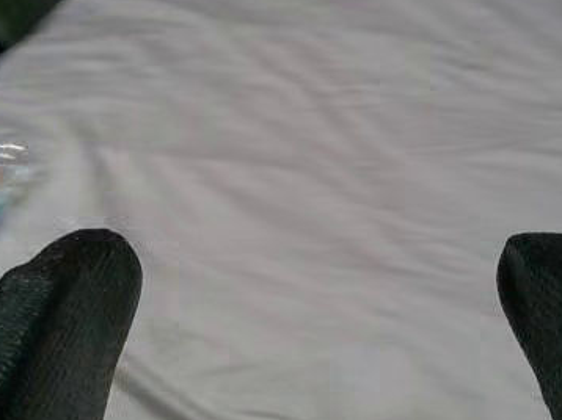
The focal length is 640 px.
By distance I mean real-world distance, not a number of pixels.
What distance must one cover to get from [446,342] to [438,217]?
0.426 feet

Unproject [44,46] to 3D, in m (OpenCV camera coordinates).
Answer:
(-0.331, -0.230, 0.890)

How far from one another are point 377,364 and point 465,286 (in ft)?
0.304

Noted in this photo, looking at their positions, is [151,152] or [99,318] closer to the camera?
[99,318]

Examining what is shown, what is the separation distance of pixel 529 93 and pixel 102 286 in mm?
642

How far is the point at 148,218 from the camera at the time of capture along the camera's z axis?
0.536 meters

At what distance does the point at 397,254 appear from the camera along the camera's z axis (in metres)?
0.477

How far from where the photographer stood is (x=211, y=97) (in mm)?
704

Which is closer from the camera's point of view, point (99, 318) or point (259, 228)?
point (99, 318)

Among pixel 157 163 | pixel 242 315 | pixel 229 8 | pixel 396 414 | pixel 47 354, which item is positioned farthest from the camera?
pixel 229 8

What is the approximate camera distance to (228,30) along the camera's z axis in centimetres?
84.6

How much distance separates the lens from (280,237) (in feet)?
1.657

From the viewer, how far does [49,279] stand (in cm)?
7.8

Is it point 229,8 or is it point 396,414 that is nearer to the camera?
point 396,414

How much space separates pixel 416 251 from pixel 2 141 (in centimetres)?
46.1

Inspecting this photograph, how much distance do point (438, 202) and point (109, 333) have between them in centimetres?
46.3

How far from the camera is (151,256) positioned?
0.500m

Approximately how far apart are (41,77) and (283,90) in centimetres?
33.5

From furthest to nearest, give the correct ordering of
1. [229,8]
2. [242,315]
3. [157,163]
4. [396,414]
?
1. [229,8]
2. [157,163]
3. [242,315]
4. [396,414]

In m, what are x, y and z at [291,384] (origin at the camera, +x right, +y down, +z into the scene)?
(0.006, 0.109, 0.396)

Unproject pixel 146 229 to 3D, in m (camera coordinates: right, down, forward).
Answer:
(-0.110, 0.016, 0.525)

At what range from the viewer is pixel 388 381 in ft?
1.282

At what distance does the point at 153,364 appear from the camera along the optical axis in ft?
1.364
